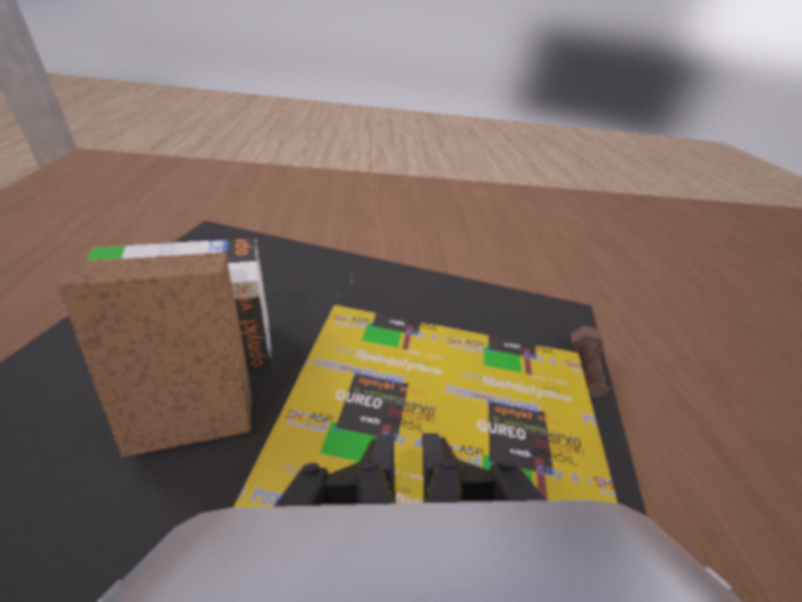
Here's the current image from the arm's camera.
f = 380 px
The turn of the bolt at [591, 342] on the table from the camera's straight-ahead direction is 9 degrees.
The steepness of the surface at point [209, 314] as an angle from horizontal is 75 degrees.
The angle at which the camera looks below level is 39 degrees.
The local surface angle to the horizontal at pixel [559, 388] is 0 degrees.
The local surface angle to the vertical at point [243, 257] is 90 degrees.
